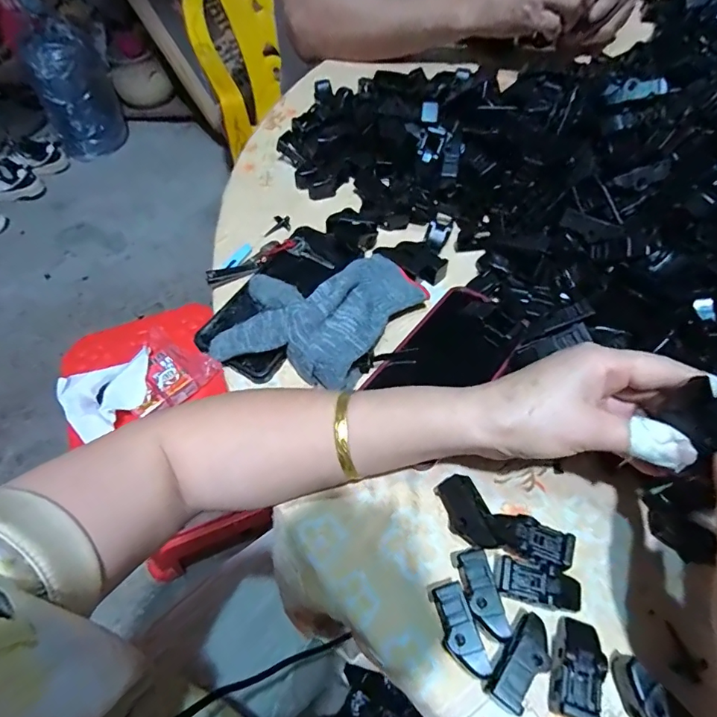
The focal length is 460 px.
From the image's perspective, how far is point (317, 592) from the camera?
0.295 m

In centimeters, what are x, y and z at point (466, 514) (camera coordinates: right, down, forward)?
(6.8, 9.8, 28.7)

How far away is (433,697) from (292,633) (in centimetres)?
29.1

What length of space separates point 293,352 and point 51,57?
207.2 cm

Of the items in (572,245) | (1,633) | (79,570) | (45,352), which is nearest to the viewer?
(1,633)

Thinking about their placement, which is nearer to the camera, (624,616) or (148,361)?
(624,616)

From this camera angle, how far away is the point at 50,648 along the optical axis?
0.623 feet

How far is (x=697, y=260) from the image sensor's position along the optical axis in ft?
1.165

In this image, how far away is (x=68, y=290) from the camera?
1600 mm

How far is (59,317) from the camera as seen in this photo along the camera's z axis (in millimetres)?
1555

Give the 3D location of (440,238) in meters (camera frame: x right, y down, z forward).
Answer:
(0.077, -0.114, 0.441)

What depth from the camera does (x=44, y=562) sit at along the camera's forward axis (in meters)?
0.201

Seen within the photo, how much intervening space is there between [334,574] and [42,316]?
1.703 m

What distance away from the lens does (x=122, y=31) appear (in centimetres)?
213.0

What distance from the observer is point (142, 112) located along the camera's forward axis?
2206 mm

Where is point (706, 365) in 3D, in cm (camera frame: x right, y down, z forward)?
(24.0, 0.5, 32.7)

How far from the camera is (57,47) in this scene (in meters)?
1.695

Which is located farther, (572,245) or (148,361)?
(148,361)

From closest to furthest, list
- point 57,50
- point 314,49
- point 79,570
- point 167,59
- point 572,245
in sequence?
point 79,570 < point 572,245 < point 314,49 < point 57,50 < point 167,59

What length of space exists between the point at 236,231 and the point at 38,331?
1.460 m

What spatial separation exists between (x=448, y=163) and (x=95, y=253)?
5.397ft

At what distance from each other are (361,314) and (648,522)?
242 mm

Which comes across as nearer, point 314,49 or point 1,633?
point 1,633
